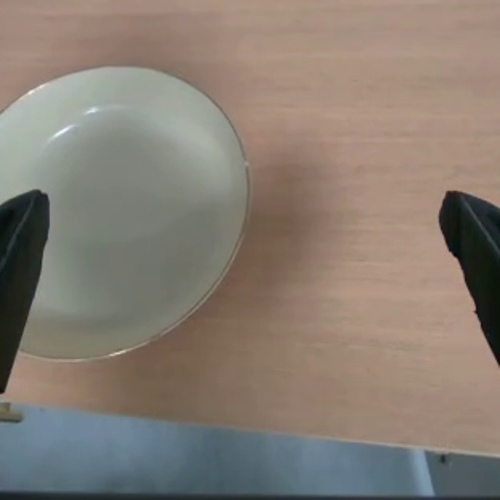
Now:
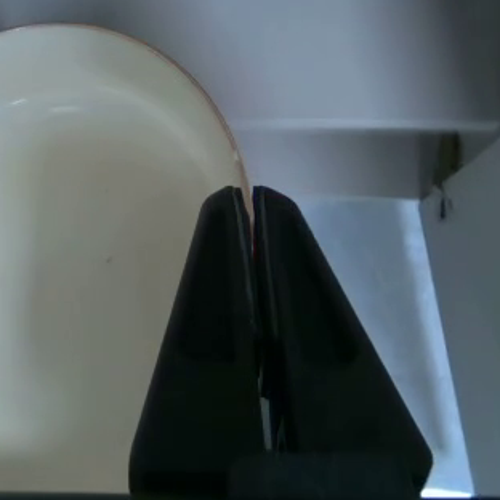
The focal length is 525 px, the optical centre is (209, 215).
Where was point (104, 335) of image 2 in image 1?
out of view
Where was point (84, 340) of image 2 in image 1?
out of view
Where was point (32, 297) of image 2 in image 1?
out of view
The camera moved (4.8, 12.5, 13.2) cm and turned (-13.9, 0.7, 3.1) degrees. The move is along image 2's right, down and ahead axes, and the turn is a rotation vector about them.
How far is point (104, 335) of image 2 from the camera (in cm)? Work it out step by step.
Same point in image 1: out of view, so can't triangulate
Depth by eye ≈ 16.2 cm
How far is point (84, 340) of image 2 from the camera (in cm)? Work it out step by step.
Same point in image 1: out of view, so can't triangulate
Depth by eye ≈ 16.3 cm
